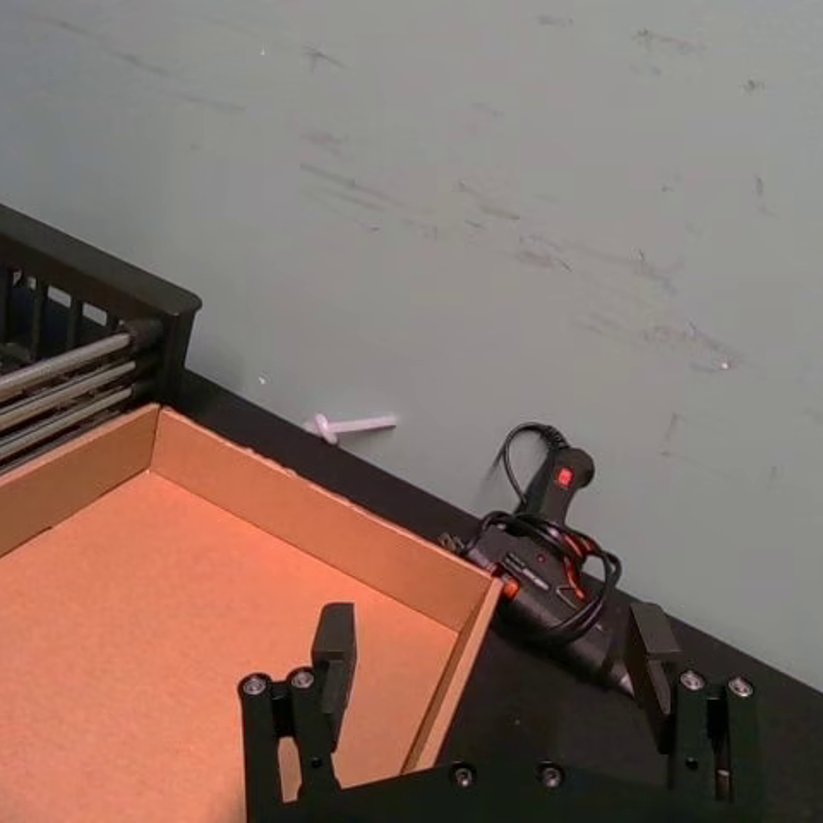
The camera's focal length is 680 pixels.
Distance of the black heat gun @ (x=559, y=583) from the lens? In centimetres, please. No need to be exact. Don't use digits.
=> thirty-four centimetres
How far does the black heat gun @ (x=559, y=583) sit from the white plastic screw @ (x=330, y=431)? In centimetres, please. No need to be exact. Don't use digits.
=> eighteen centimetres
